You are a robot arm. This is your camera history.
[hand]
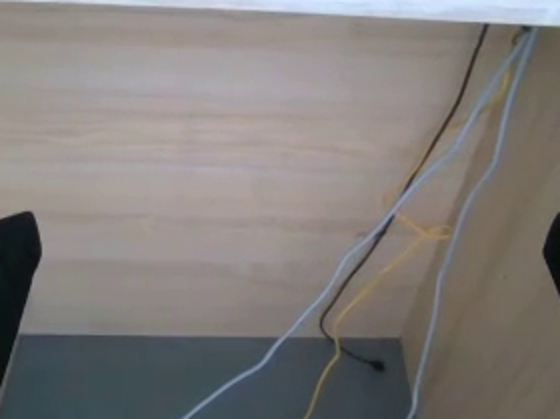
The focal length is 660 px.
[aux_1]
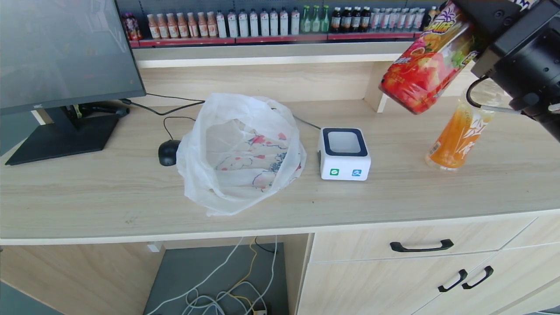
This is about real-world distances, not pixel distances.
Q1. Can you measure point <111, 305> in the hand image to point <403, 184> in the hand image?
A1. 55.2cm.

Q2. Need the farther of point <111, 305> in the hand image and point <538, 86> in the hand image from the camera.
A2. Point <111, 305> in the hand image.

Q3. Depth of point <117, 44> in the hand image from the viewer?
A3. 83.9cm.

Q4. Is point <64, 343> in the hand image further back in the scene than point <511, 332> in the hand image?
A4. Yes.

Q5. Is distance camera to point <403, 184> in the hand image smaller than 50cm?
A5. No.

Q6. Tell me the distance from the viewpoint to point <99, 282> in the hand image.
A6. 114.0cm.

